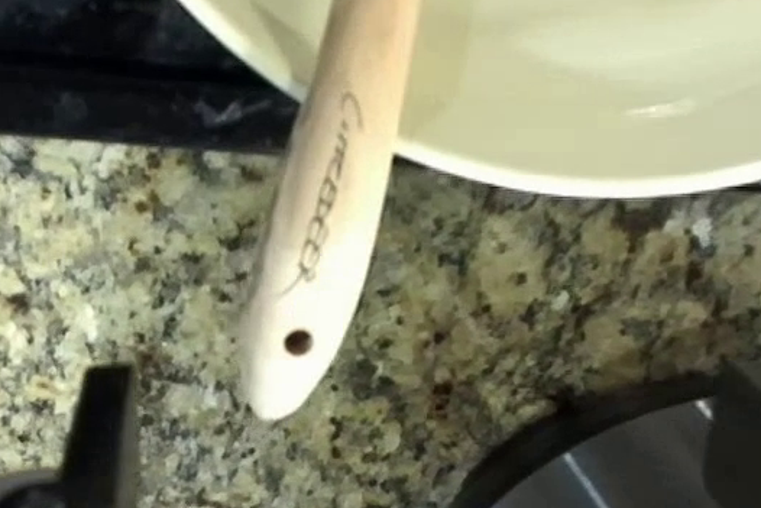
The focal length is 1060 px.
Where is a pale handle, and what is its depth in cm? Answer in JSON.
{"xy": [333, 177], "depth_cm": 20.7}
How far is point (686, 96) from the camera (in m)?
0.261
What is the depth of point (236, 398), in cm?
39.6
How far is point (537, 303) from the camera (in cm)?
39.3
